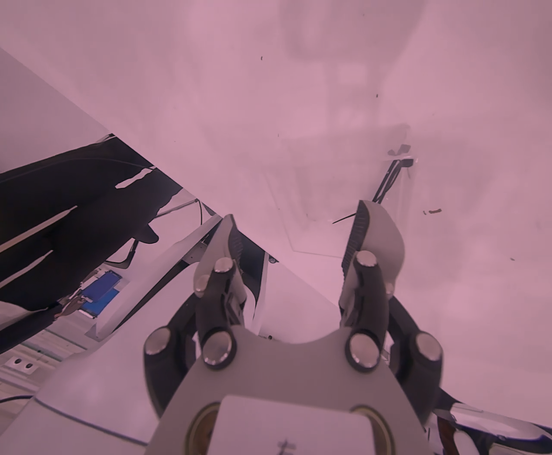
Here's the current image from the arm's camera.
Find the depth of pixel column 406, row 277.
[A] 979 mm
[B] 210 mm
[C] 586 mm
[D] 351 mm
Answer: [B] 210 mm
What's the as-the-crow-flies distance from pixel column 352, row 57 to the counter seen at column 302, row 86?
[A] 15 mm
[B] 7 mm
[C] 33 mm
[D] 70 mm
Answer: [C] 33 mm
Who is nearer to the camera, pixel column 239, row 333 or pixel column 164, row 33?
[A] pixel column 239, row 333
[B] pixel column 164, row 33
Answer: [A] pixel column 239, row 333
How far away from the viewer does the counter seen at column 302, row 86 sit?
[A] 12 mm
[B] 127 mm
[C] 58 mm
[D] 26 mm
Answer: [B] 127 mm
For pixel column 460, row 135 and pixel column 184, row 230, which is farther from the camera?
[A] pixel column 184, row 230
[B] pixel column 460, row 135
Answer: [A] pixel column 184, row 230
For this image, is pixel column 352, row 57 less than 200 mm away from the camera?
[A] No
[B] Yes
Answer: [B] Yes
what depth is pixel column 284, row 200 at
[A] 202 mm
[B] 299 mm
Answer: [A] 202 mm
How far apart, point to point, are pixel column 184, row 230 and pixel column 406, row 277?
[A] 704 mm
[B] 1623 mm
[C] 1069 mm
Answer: [B] 1623 mm
